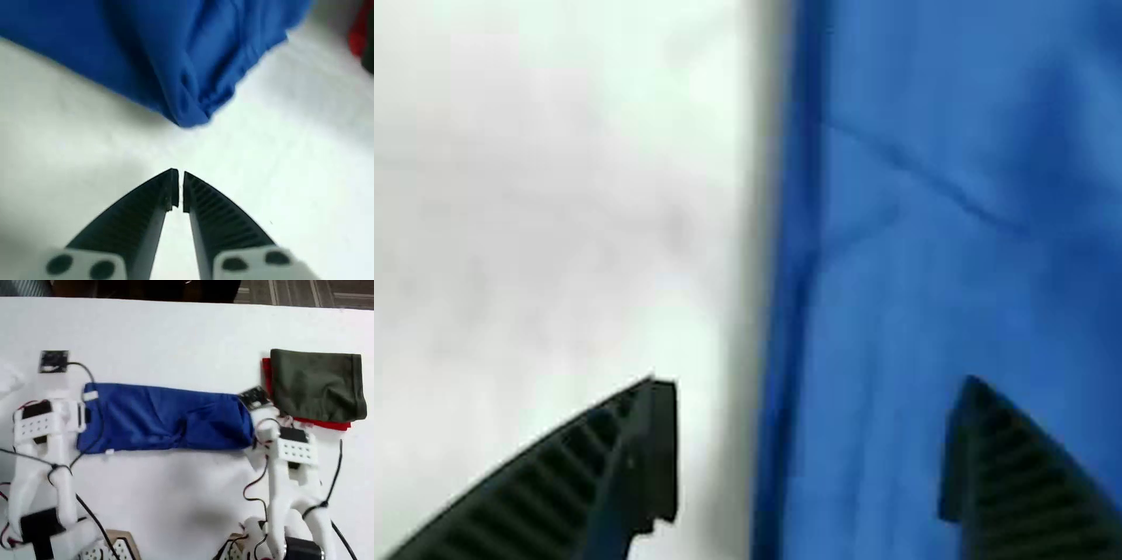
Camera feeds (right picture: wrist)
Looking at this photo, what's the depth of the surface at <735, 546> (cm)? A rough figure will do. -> About 18 centimeters from the camera.
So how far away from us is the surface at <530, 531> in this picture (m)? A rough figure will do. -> About 0.10 meters.
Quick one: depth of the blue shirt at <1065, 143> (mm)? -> The camera is 168 millimeters from the blue shirt at <1065, 143>.
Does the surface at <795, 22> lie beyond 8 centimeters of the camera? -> Yes
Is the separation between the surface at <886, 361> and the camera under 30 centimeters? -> Yes
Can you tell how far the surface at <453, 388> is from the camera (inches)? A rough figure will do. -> It's 7 inches away.
